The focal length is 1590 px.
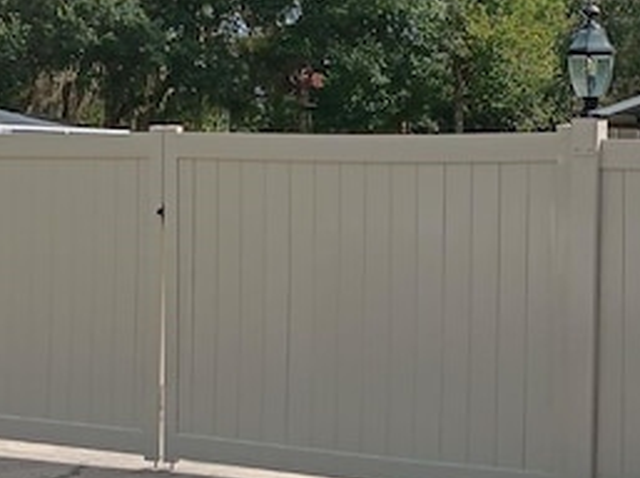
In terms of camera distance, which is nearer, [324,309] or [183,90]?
[324,309]

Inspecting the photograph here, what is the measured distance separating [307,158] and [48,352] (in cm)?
205

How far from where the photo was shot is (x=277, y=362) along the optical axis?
27.7ft

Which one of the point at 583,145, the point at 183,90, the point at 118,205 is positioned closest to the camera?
the point at 583,145

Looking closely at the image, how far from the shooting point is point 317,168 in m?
8.29

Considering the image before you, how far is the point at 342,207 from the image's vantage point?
8226mm

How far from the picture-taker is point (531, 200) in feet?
25.2

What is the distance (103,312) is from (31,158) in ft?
3.30

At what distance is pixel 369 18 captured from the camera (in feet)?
114

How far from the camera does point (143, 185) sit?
883 cm

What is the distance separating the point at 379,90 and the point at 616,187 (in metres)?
27.6

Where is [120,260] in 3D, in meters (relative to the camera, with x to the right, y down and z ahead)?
(-1.10, 0.12, 8.92)

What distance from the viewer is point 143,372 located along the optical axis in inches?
348

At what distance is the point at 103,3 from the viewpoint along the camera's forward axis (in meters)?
34.6

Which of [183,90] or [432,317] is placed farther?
[183,90]

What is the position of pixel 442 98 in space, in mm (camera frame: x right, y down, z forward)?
(2741, -3163, 35603)

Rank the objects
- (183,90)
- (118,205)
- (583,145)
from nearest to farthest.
(583,145) < (118,205) < (183,90)

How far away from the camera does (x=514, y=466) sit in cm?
774

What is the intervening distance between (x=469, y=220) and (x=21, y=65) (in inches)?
1137

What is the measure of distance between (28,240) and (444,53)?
2682cm

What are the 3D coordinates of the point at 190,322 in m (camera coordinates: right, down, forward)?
(-0.70, 0.45, 8.71)

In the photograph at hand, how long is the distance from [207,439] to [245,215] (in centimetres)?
124
